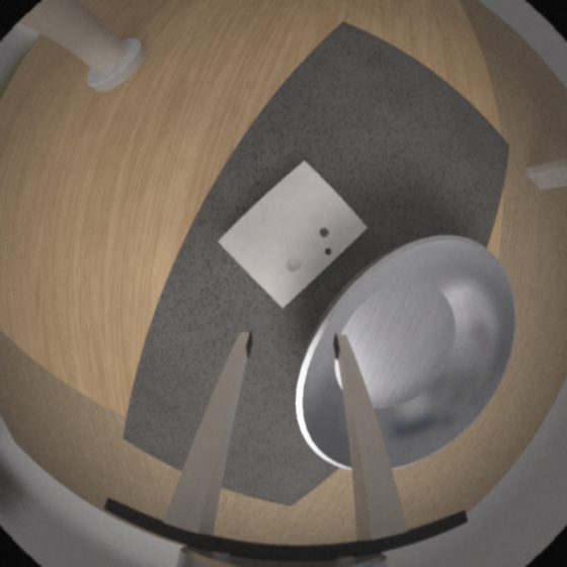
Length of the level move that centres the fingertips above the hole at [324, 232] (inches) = 2.9
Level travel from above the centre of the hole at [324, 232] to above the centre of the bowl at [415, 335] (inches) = 5.7
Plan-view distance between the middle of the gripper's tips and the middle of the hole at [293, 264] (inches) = 1.6
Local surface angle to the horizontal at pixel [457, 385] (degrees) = 50
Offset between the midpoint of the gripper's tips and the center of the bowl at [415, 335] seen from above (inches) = 4.9
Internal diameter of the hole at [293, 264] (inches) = 0.5
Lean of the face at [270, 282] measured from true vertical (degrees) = 90
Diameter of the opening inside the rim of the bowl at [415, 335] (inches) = 8.7
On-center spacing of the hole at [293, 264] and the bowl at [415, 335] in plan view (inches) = 5.7
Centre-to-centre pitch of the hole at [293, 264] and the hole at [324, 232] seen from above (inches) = 1.4
